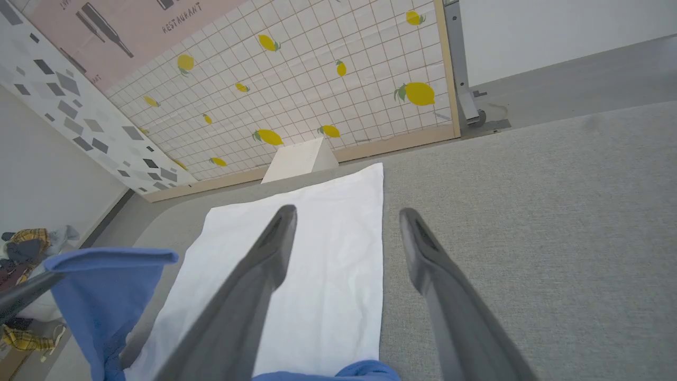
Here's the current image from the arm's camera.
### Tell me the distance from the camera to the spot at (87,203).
1739 mm

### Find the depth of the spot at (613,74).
791 mm

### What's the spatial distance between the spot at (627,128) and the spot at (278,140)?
989 mm

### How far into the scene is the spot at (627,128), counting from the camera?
278 mm

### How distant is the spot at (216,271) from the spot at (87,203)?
2070 mm

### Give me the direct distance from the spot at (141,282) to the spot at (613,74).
1301 mm

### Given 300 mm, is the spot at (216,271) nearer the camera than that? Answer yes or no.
No

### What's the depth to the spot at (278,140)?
1073 mm

